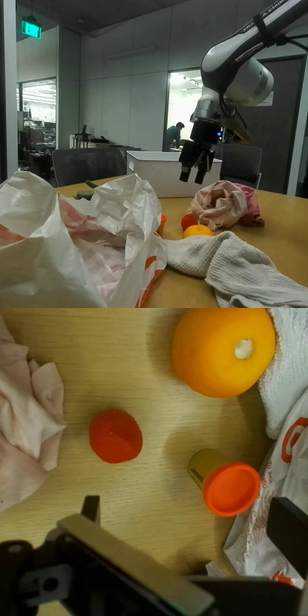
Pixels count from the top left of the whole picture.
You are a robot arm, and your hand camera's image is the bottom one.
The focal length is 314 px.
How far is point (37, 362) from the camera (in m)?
0.24
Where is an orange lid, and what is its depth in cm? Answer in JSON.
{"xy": [231, 490], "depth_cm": 27.8}
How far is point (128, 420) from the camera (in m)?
0.25
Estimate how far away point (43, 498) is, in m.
0.30
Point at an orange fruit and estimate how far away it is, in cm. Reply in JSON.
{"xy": [223, 350], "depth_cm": 21.0}
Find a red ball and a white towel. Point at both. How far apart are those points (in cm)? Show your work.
Red ball: at (116, 436), depth ≈ 23.9 cm
White towel: at (295, 363), depth ≈ 25.9 cm
Gap in the image plane ≈ 15.9 cm
Depth gap = 25.9 − 23.9 = 2.0 cm
Distance = √(gap in the image plane² + depth gap²) = √(15.9² + 2.0²) = 16.0 cm
